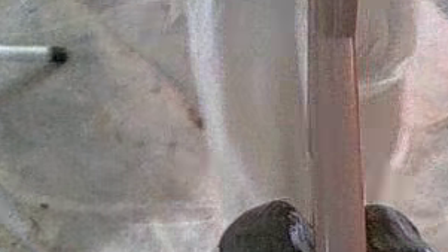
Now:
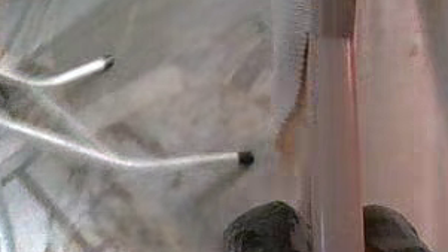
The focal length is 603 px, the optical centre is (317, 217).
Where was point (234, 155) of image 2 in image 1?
[44, 50]
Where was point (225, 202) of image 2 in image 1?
[31, 102]
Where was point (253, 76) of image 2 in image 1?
out of view
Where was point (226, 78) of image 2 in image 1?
out of view
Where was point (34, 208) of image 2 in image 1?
out of view
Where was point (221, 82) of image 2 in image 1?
out of view
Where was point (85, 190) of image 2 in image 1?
out of view
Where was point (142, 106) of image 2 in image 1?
out of view
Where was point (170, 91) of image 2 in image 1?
out of view
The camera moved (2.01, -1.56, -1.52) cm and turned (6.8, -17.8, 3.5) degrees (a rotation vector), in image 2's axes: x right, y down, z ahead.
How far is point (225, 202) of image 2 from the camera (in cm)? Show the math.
Match in image 1: (31, 102)
Lens distortion: small
Without the rotation = (31, 102) rotated by (-6.8, 17.8, -3.5) degrees = (235, 193)
Shift in x = 235 - 225 = 10 px
Pixels from centre = 235 - 317 = -82 px
Depth = (focal length · move right - pixels from centre · move ahead) / shift = (603 · 2.01 - (-82) · (-1.52)) / 10 = (1212.03 - 124.64) / 10 = 1087.39 / 10 = 108.7 cm
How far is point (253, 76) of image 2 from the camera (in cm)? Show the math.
Match in image 1: out of view, so can't triangulate
Depth by eye ≈ 127.7 cm
